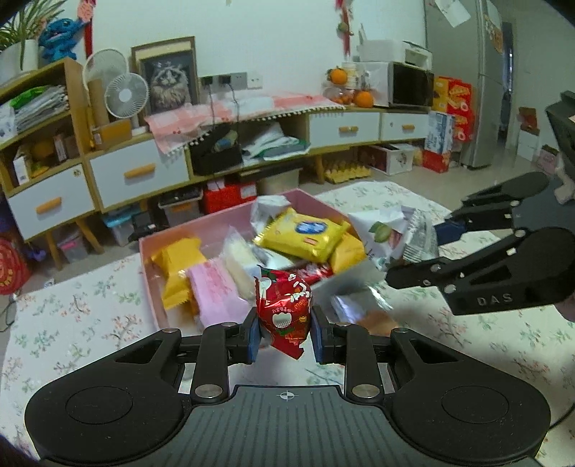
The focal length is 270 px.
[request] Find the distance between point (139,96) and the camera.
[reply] about 781 millimetres
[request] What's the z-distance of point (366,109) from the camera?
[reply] about 1204 millimetres
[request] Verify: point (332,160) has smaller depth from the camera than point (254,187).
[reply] nope
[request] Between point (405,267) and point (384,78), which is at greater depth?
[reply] point (384,78)
